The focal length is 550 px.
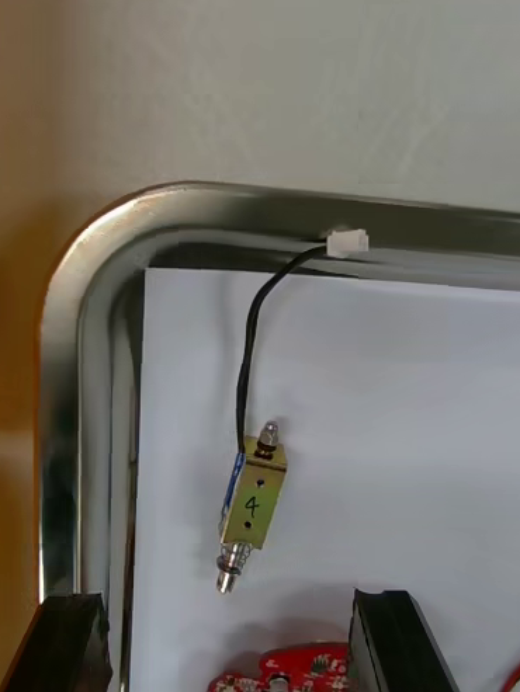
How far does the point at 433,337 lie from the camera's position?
17.5 cm

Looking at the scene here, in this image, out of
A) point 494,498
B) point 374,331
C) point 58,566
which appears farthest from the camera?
point 494,498

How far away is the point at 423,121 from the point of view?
0.523ft

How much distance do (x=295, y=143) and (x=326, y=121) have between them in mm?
11

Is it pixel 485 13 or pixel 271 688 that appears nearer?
pixel 485 13

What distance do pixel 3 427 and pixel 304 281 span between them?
0.103 meters

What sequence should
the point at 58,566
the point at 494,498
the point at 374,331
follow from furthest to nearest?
the point at 494,498
the point at 374,331
the point at 58,566

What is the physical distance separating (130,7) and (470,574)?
8.33 inches

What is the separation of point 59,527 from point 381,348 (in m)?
0.107

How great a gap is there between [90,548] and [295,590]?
0.078 m

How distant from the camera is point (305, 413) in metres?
0.177

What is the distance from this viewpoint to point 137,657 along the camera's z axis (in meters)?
0.194

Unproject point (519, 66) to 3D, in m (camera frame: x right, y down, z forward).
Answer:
(0.073, -0.079, 0.159)

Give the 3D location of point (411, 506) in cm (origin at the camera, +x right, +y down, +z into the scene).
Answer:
(5.1, 5.5, 19.0)

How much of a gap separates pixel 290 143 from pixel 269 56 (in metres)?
0.023

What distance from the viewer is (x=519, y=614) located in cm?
20.8

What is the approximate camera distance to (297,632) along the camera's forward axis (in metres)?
0.199

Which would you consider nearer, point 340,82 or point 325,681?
point 340,82

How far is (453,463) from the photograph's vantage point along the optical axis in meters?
0.188

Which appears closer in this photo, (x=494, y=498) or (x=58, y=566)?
(x=58, y=566)

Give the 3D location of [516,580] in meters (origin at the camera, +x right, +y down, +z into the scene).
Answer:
(0.093, 0.086, 0.204)

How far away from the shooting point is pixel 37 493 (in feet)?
0.467

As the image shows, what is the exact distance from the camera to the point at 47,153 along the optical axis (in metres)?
0.149
